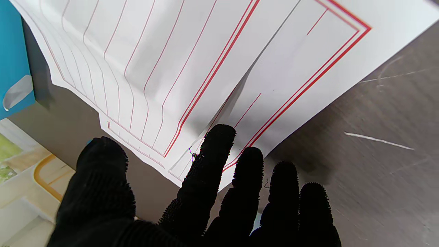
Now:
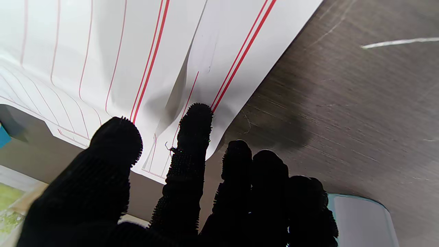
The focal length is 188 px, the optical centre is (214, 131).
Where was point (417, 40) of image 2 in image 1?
[379, 138]
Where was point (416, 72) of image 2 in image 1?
[376, 158]
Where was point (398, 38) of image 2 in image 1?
[367, 133]
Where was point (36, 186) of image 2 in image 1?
[35, 147]
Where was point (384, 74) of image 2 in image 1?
[355, 152]
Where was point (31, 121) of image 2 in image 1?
[64, 95]
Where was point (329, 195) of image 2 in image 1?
hidden
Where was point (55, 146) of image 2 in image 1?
[74, 120]
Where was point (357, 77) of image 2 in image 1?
[337, 148]
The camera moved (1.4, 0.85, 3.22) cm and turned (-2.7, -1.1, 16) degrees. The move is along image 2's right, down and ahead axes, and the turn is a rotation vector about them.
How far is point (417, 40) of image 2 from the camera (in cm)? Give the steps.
In image 1: (379, 138)
Lens distortion: too large to triangulate
Depth ≈ 7.2 cm
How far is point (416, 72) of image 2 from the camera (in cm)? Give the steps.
In image 1: (376, 158)
Lens distortion: too large to triangulate
Depth ≈ 8.0 cm
